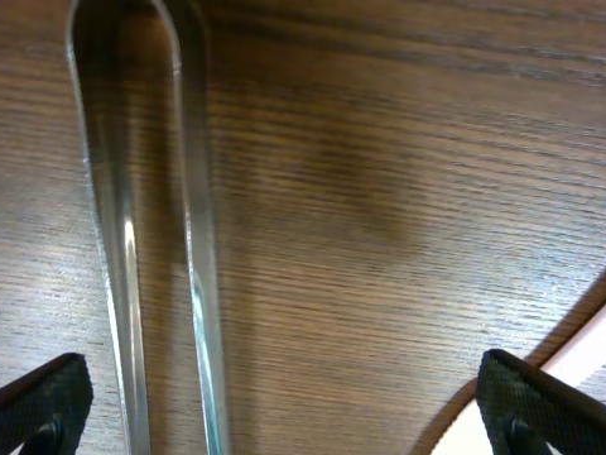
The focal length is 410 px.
1. How far does pixel (248,394) lie from the point of view of this shot?
roughly 13.6 centimeters
2. Give me the depth of pixel (474,220).
roughly 10.7 centimeters
3. Please report the distance between the lens and pixel (503,172).
roughly 10.1 centimeters
4. What's the 3D distance pixel (448,151) to pixel (503,172)?
roughly 1.5 centimeters
5. What's the depth of pixel (68,249) in this frame?
roughly 11.2 centimeters
